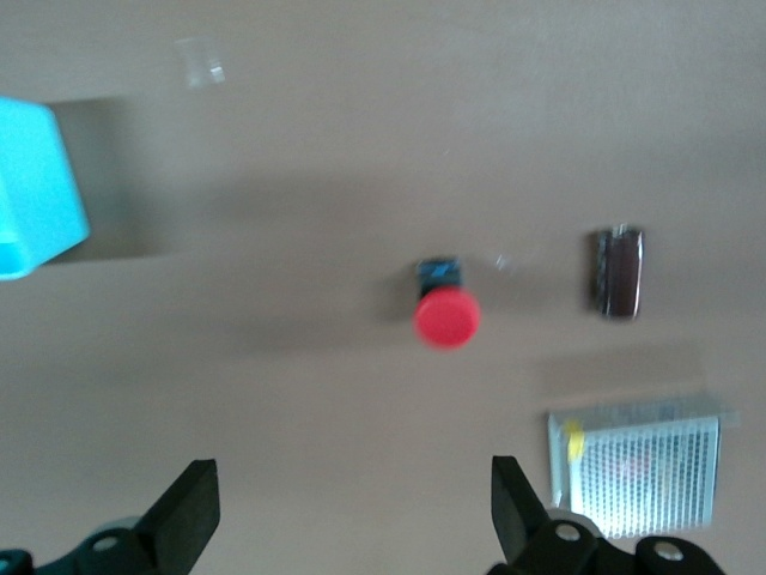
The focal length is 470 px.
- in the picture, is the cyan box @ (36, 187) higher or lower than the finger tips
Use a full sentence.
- The cyan box @ (36, 187) is higher in the picture.
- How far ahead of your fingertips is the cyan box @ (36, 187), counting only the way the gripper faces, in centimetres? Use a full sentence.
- The along-axis distance from the fingertips to the cyan box @ (36, 187) works out to 14.0 centimetres.
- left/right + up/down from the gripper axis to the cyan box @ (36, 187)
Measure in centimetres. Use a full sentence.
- In the tool frame, pointing the fingers straight at the cyan box @ (36, 187) calls for a shift of 21.4 centimetres to the left and 11.8 centimetres up.
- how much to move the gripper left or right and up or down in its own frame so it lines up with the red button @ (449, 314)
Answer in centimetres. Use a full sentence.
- To line the gripper up with the red button @ (449, 314) in its own frame, it should move 4.8 centimetres to the right and 3.9 centimetres up.
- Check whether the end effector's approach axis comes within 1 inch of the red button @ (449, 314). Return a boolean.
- False
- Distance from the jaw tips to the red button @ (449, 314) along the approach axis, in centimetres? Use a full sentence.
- Along the tool axis, the red button @ (449, 314) sits beyond the tool tip by 11.9 centimetres.
